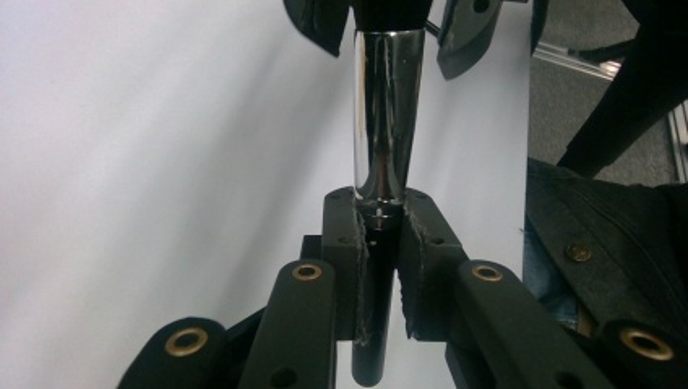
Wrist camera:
the surface at (385, 17) depth value = 7.3 cm
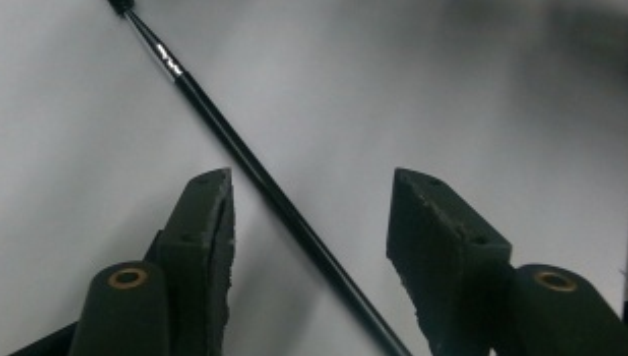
the surface at (336, 291) depth value = 13.3 cm
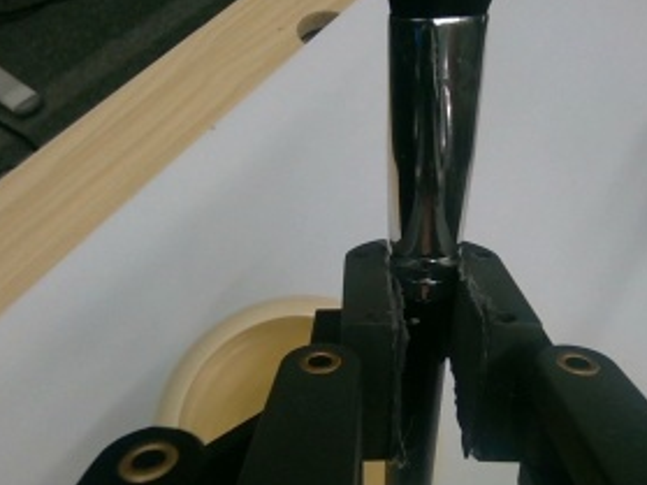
the surface at (107, 33) depth value = 135.1 cm
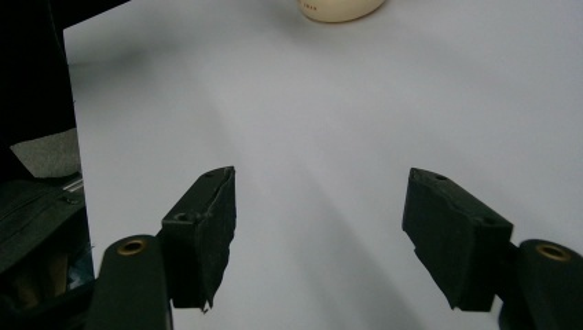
the surface at (399, 307) depth value = 15.5 cm
